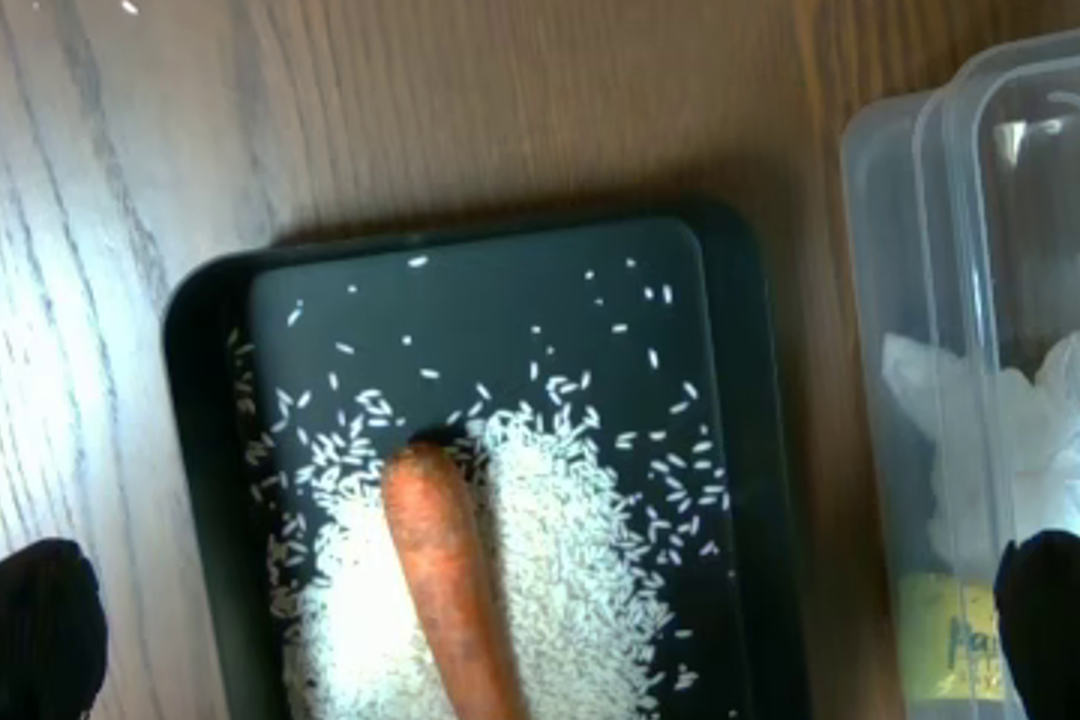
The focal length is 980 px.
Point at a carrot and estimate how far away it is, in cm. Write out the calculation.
Position in the image: (427, 502)
Opposite edges: (422, 626), (494, 604)
Size in pixels = sqrt((494 - 422)^2 + (626 - 604)^2) = 75 px
True size: about 2.5 cm
Distance = focal length * true size / size in pixels = 980 * 2.5 / 75 = 32.7 cm
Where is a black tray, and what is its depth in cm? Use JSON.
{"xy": [493, 304], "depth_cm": 33.9}
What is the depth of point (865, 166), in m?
0.349
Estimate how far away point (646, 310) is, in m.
0.346
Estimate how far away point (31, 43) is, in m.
0.316
